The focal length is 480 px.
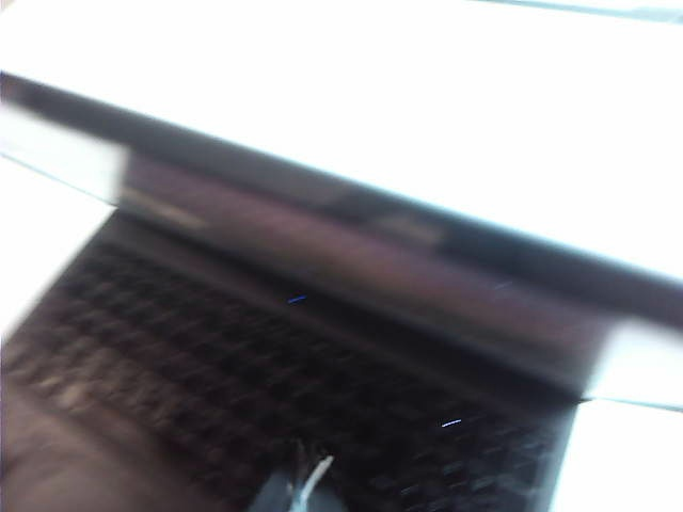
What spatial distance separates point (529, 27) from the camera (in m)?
0.440

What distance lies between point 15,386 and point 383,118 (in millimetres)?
331

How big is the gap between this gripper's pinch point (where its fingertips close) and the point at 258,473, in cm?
18.9

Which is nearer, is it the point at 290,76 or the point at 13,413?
the point at 13,413

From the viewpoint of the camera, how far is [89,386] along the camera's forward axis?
302mm

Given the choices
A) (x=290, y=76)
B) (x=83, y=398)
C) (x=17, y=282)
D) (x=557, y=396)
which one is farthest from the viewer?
(x=290, y=76)

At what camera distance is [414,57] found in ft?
1.465

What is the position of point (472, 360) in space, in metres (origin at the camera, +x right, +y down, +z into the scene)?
(0.070, 0.060, 0.275)

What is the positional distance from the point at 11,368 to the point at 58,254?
0.109 meters

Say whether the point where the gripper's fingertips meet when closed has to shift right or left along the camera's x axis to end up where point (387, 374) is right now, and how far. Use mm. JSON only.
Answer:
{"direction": "right", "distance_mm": 32}

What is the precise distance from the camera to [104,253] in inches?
13.81

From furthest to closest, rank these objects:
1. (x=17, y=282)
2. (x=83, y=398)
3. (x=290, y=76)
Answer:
(x=290, y=76) > (x=17, y=282) > (x=83, y=398)

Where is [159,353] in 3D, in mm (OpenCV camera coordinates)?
(-118, 62, 305)

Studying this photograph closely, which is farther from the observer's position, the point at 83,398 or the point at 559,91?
the point at 559,91

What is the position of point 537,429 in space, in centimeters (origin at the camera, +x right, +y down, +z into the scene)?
(9.8, 9.1, 25.3)

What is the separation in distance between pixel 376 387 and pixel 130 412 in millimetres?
147

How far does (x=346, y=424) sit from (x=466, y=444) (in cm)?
6.5

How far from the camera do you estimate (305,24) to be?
49.7 centimetres

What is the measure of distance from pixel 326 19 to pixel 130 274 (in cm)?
32.5

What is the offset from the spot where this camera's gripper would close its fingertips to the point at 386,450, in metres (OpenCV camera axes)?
(0.030, 0.068, 0.164)

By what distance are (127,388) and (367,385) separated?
14.7 centimetres

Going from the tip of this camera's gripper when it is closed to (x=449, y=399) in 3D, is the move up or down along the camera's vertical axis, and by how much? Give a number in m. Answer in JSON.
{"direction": "down", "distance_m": 0.043}

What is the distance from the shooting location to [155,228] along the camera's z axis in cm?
35.7

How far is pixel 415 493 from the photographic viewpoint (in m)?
0.247

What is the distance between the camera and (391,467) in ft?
0.837

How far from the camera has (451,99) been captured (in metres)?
0.412
